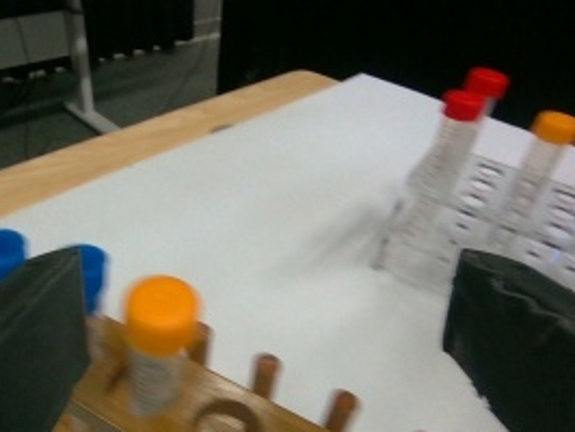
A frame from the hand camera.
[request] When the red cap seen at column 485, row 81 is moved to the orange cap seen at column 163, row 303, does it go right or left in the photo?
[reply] left
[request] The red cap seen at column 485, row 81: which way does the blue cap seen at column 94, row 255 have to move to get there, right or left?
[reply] right
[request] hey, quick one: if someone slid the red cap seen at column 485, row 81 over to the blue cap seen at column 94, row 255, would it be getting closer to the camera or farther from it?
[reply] closer
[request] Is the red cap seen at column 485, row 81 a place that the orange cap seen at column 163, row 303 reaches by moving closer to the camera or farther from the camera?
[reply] farther
